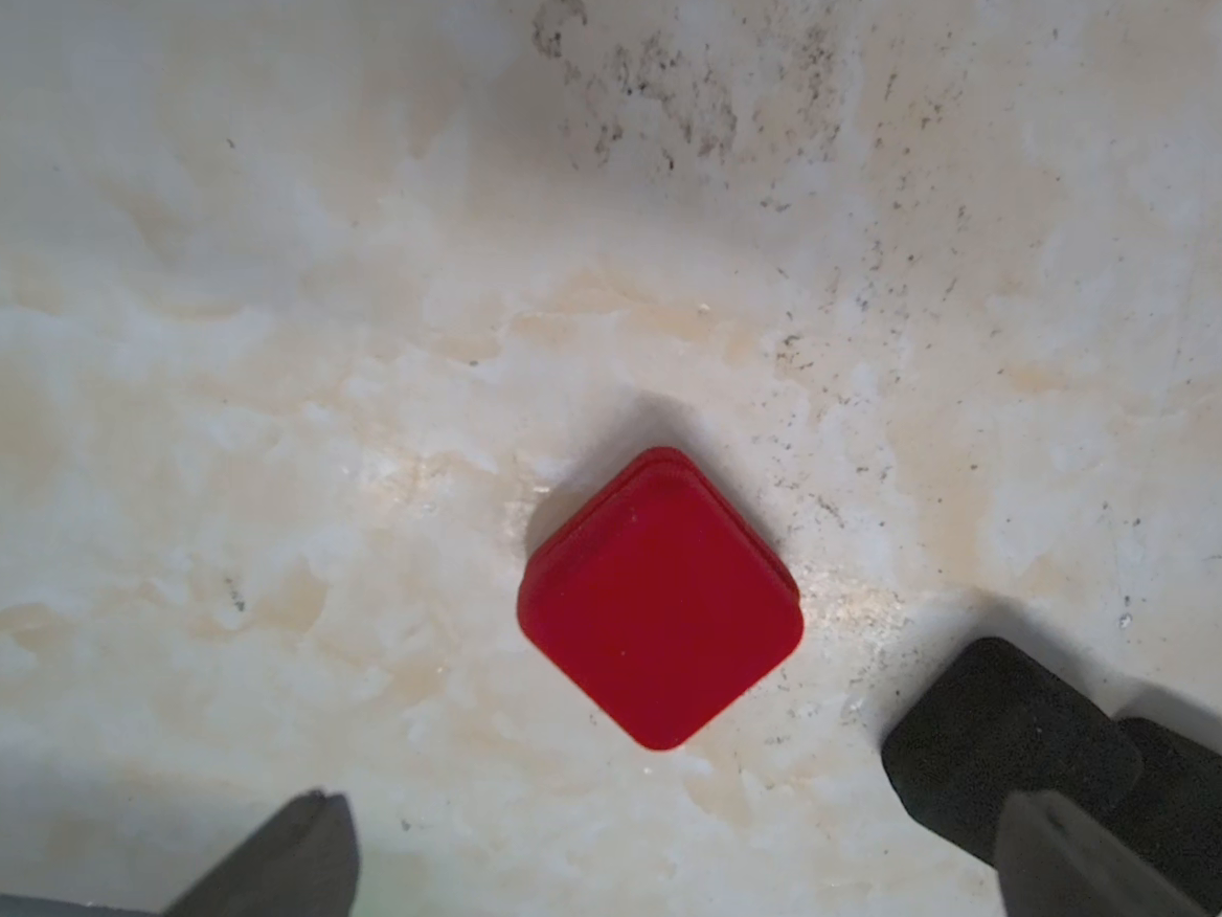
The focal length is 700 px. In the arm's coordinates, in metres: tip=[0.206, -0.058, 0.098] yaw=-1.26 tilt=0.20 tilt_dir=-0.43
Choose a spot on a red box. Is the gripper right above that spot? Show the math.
Red box: pixel (655, 591)
Spot straight below the gripper: (612, 552)
Gap right in the picture ≈ 0.009 m
Gap up in the picture ≈ -0.010 m
Picture right, in the arm's axes = (cos(yaw), sin(yaw)) = (cos(-1.26), sin(-1.26)) = (0.306, -0.952)
Picture up, in the arm's axes = (-sin(yaw), cos(yaw)) = (0.952, 0.306)
Move = gap right · picture right + gap up · picture up = 0.009 · (0.306, -0.952) + (-0.010) · (0.952, 0.306) = (-0.007, -0.012) m
Goal = tip + move = (0.206, -0.058) + (-0.007, -0.012) = (0.199, -0.070) m
Distance to move = √((-0.007)² + (-0.012)²) = 0.014 m
Lined up (within 0.02 m)? 0.014 < 0.02, so yes
